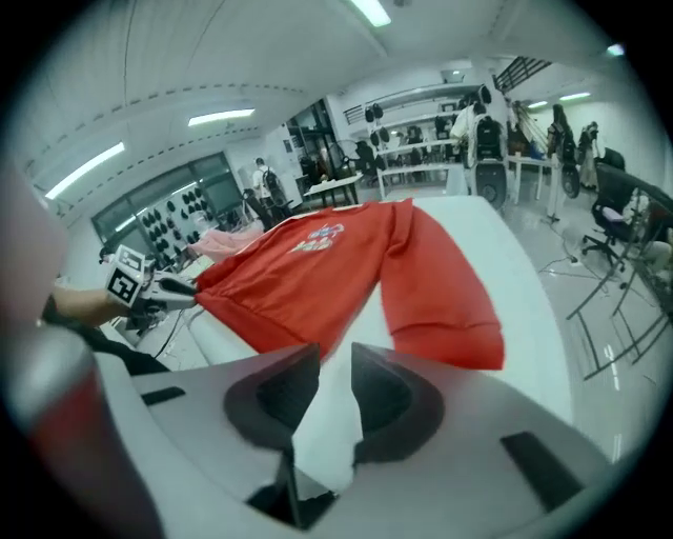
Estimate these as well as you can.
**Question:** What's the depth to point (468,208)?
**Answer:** 307 mm.

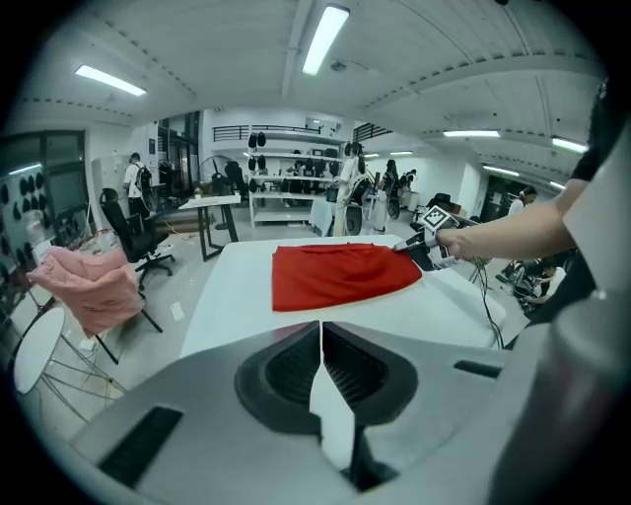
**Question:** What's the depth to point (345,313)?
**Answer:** 282 mm.

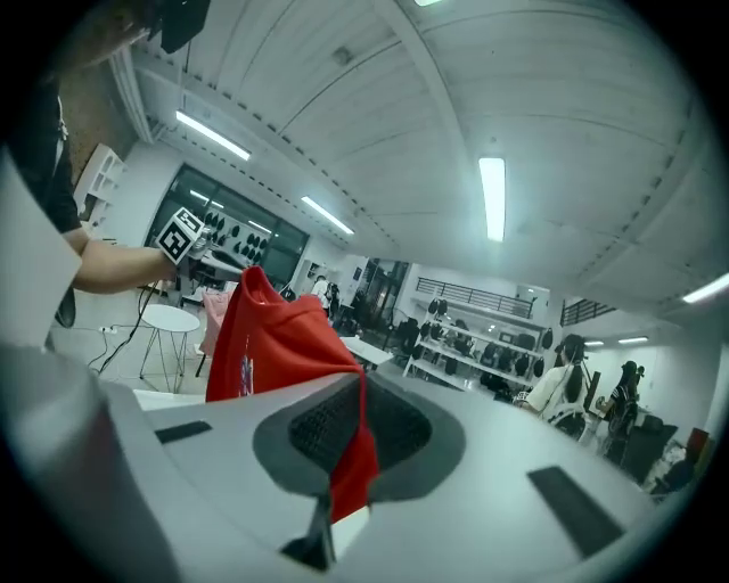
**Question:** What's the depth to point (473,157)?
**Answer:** 1194 mm.

